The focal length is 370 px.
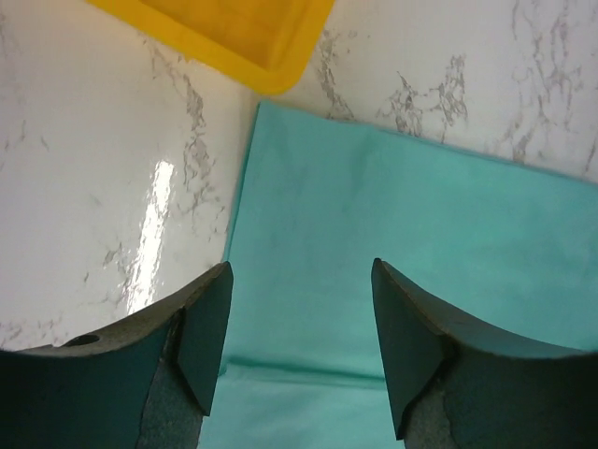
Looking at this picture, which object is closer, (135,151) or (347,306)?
(135,151)

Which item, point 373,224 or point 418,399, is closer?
point 418,399

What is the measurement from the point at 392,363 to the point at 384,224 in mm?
187

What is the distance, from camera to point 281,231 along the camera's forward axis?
0.904ft

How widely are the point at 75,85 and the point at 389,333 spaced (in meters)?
0.238

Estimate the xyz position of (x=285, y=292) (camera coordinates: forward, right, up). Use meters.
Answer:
(0.286, -0.015, -0.052)

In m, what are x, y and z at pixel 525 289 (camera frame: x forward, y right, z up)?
(0.333, 0.203, -0.058)

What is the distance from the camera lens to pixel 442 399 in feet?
0.240

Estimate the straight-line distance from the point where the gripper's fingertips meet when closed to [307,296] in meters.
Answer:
0.147

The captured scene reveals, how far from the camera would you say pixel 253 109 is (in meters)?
0.253

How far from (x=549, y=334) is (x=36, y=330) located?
1.438 feet

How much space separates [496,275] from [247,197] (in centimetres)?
22.9

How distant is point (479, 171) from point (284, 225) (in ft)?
0.547

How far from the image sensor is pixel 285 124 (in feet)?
0.850

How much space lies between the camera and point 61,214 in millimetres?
242

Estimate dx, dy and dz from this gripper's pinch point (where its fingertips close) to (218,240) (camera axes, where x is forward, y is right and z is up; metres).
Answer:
(0.118, -0.061, 0.008)

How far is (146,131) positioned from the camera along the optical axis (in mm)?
242

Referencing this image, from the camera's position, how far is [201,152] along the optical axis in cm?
25.2

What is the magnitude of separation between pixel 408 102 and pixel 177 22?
16.9 cm

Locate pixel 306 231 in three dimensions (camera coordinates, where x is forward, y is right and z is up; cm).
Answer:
(28.0, 0.2, -0.4)

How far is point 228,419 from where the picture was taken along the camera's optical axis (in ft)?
0.981

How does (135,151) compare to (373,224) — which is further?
(373,224)

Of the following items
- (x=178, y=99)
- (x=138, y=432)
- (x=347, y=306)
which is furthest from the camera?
(x=347, y=306)

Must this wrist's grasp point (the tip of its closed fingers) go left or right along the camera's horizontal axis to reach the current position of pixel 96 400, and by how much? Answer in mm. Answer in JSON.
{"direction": "left", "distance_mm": 30}

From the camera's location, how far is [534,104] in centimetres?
29.8

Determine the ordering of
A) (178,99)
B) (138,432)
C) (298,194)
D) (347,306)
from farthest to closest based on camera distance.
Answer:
(347,306)
(298,194)
(178,99)
(138,432)

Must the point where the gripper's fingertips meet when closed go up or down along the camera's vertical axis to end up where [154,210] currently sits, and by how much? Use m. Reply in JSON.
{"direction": "up", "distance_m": 0.030}
